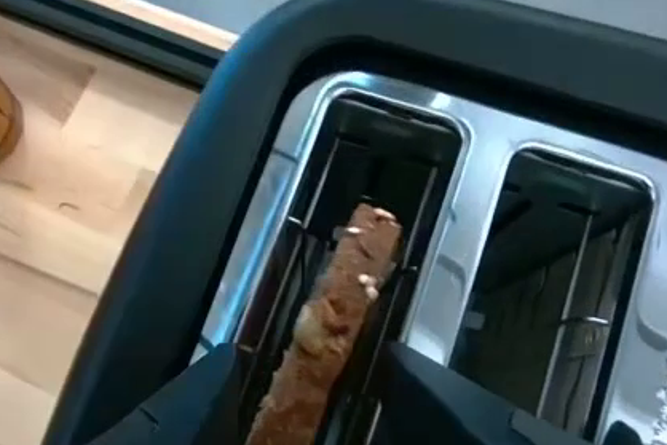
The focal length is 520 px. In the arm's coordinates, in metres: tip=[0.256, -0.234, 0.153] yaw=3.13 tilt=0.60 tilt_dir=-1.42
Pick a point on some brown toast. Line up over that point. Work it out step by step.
Brown toast: pixel (316, 374)
Going straight down, the gripper lands at: (325, 375)
Offset right in the image ≈ -0.002 m
Offset up in the image ≈ 0.000 m
Image right, in the arm's axes = (cos(yaw), sin(yaw)) = (cos(3.13), sin(3.13)) = (-1.000, 0.012)
Image up, in the arm's axes = (-sin(yaw), cos(yaw)) = (-0.012, -1.000)
Move = offset right · image right + offset up · image up = -0.002 · (-1.000, 0.012) + 0.000 · (-0.012, -1.000) = (0.002, 0.000) m
New position = tip + move = (0.256, -0.234) + (0.002, 0.000) = (0.258, -0.234) m
Distance to move = √(0.002² + 0.000²) = 0.002 m
Lined up before moving (within 0.02 m)? 0.002 < 0.02, so yes
